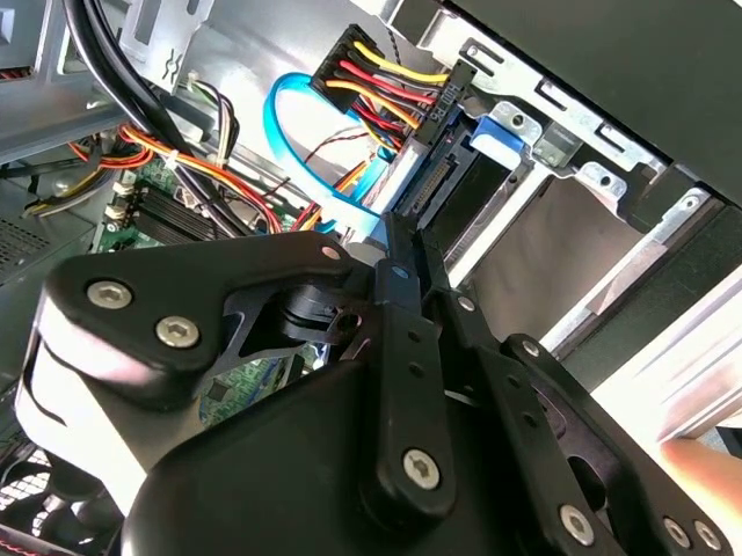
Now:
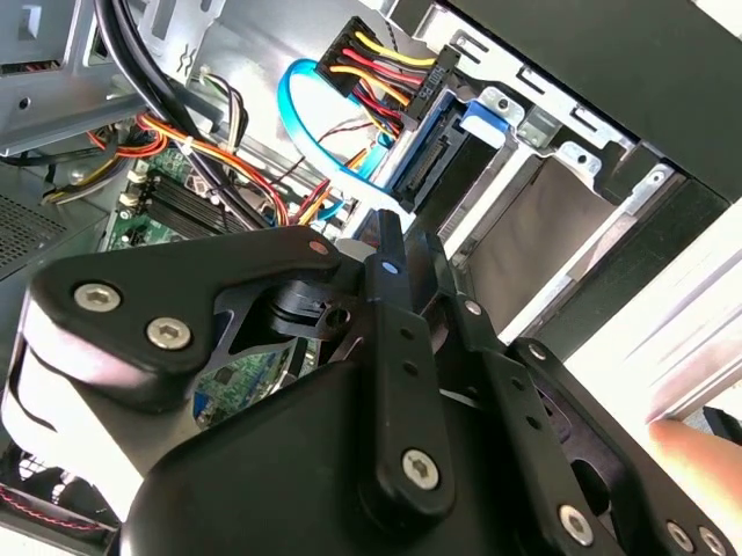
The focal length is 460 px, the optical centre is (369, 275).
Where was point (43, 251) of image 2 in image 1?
[23, 268]
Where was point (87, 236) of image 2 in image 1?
[73, 249]
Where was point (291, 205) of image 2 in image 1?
[287, 217]
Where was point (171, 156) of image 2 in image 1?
[159, 167]
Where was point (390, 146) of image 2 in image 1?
[390, 160]
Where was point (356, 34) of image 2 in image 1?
[355, 44]
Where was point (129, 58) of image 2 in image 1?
[106, 67]
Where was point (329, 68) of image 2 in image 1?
[325, 83]
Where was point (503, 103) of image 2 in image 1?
[518, 119]
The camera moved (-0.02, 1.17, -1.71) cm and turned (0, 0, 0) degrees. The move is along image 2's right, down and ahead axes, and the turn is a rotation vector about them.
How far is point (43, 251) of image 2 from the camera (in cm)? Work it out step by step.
Same point in image 1: (23, 268)
Lens distortion: small
Corrected for the turn = (23, 268) rotated by (0, 0, 0) degrees = (23, 268)
Shift in x = 23 - 43 = -20 px
Pixels from centre = 23 - 369 = -346 px
Depth = (focal length * move right - pixels from centre * move ahead) / shift = (460 * (-0.02) - (-346) * (-1.71)) / (-20) = (-9.2 - 591.66) / (-20) = -600.86 / (-20) = 30.0 cm
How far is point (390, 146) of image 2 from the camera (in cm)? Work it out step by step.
Same point in image 1: (390, 160)
Lens distortion: small
Corrected for the turn = (390, 160) rotated by (0, 0, 0) degrees = (390, 160)
Shift in y = 160 - 146 = 14 px
Pixels from centre = 160 - 275 = -115 px
Depth = (focal length * move down - pixels from centre * move ahead) / shift = (460 * 1.17 - (-115) * (-1.71)) / 14 = (538.2 - 196.65) / 14 = 341.55 / 14 = 24.4 cm
